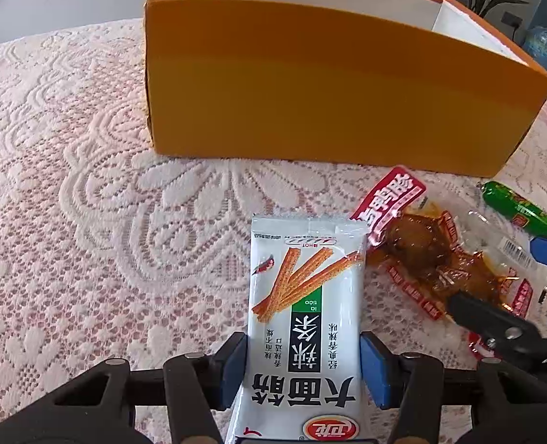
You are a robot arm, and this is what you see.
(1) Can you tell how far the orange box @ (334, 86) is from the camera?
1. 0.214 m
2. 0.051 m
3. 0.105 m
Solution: 1.
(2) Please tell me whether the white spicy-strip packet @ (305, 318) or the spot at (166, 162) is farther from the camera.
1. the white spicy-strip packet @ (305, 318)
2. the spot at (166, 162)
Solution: 2.
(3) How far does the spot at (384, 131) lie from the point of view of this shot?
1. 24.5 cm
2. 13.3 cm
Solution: 1.
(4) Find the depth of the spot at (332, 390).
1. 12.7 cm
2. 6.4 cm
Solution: 1.
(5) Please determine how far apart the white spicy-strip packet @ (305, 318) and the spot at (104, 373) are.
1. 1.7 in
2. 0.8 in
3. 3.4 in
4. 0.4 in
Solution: 3.
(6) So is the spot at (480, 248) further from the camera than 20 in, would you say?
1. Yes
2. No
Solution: 2.
